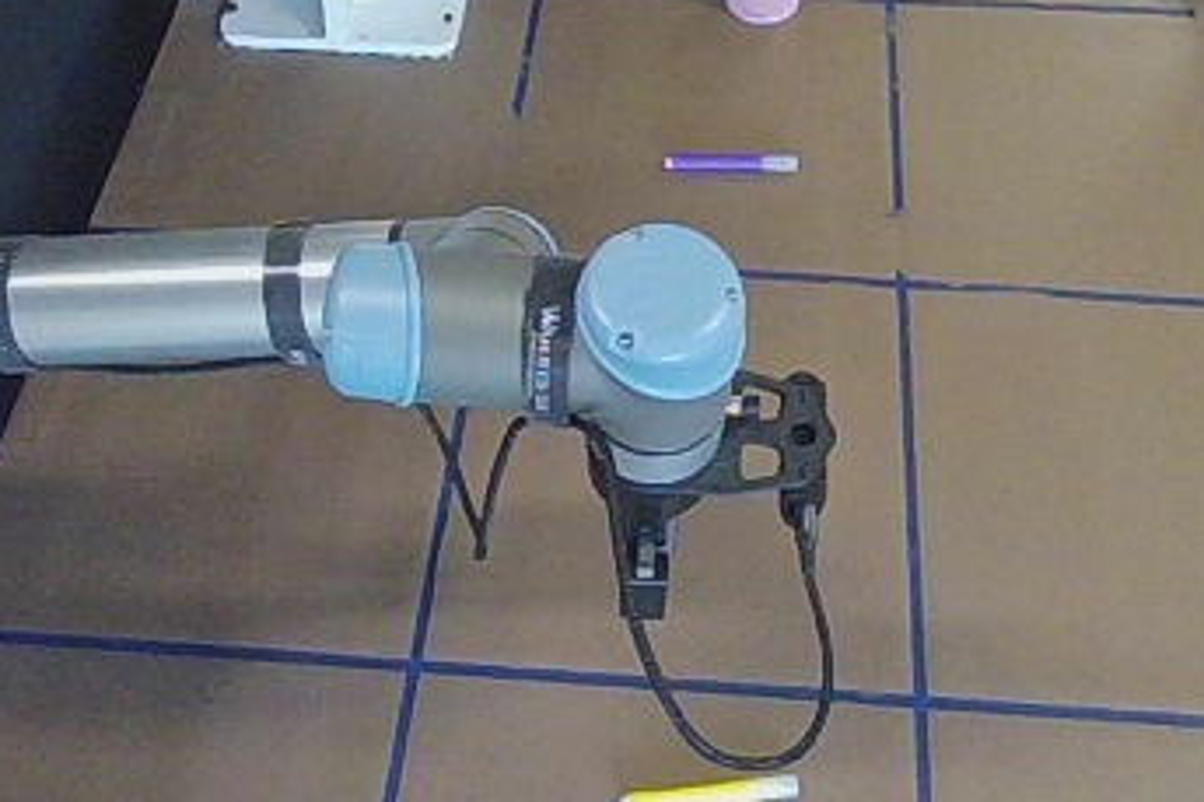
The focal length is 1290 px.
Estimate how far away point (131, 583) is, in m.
1.061
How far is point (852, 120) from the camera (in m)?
1.355
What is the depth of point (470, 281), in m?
0.590
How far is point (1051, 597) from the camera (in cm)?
105.7
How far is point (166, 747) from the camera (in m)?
0.987
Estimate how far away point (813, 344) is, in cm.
119.7
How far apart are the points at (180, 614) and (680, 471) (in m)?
0.570
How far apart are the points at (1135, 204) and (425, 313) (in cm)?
92.6
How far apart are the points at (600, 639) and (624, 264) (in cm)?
54.0
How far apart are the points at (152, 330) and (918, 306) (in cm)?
72.9
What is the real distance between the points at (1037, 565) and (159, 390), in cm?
78.2
